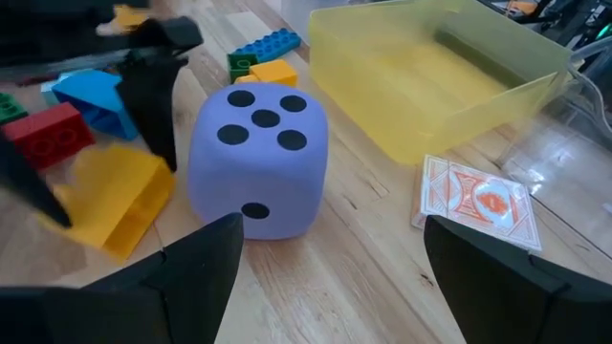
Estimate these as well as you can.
Prompt: If a crop box centered on the green brick @ (15, 108) were slid until it was centered on the yellow brick @ (274, 71), would it slide right or left?
(1) right
(2) left
Response: (1) right

Prompt: Does the left side of the frame lie nearer to the yellow plastic bin @ (434, 71) than the right side does?
(1) no
(2) yes
Response: (1) no

Prompt: Trimming a strip off just one side edge, which side, left or right, would you crop to cut out the green brick @ (15, 108) but keep the yellow brick @ (274, 71)?
(1) right
(2) left
Response: (2) left

Prompt: If this photo were mirrored left to right, would the yellow plastic bin @ (434, 71) end up on the right half?
(1) yes
(2) no
Response: (2) no

Prompt: A laser rangefinder at the camera fires one pulse that strikes both the purple die @ (258, 153) and the yellow brick @ (274, 71). Does the reflection off the purple die @ (258, 153) come back earlier?
(1) yes
(2) no
Response: (1) yes

